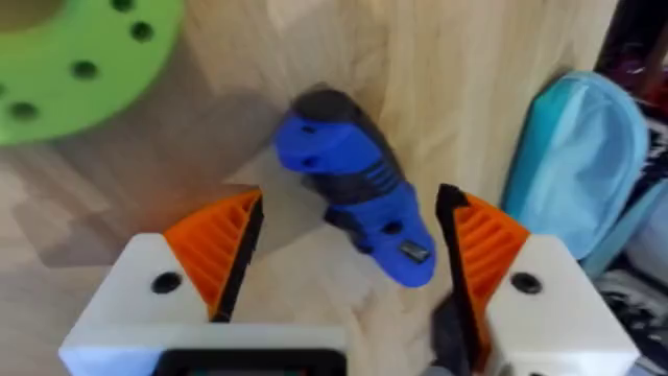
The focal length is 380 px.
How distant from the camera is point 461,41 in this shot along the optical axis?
239 mm

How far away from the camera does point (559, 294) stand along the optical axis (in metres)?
0.14

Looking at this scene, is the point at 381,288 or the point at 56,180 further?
the point at 381,288

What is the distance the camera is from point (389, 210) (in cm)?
20.9

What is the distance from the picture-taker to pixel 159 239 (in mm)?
166

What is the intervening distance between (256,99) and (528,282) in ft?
0.44

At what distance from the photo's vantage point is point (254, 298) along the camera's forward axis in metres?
0.24

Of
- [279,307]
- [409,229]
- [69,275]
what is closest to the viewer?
[69,275]

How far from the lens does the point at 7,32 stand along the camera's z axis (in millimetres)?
97

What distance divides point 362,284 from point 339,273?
0.04m

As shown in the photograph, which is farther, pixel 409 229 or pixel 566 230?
pixel 566 230

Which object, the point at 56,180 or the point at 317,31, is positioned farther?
the point at 317,31

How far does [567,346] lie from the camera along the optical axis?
0.12 meters

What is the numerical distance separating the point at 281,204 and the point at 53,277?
4.17 inches

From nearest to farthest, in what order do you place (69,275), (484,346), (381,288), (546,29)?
1. (484,346)
2. (69,275)
3. (546,29)
4. (381,288)

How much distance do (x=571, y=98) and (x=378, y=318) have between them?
0.28 m

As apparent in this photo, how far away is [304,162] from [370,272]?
19.0cm

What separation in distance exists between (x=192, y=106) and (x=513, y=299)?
0.14m

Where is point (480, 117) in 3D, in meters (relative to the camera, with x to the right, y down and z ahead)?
(0.114, -0.052, 0.307)

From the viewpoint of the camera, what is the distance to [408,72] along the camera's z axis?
8.77 inches

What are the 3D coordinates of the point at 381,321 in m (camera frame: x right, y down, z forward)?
(0.046, 0.148, 0.407)

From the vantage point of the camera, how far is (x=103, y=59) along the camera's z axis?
10.7 centimetres

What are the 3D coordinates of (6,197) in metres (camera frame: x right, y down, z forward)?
(-0.111, 0.005, 0.128)
